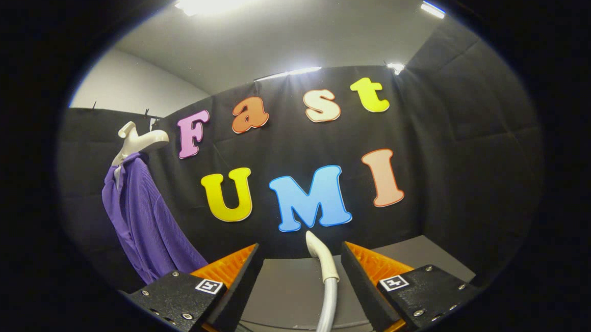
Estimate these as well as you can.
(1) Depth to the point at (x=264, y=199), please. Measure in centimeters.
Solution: 78.7 cm
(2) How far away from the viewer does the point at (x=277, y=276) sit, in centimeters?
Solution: 35.2 cm
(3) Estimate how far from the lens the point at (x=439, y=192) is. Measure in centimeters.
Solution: 53.6 cm
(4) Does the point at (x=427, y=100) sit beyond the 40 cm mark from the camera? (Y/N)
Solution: Y
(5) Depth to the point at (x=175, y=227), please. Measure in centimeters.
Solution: 28.0 cm
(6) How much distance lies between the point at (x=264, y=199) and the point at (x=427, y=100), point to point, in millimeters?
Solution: 1003 mm
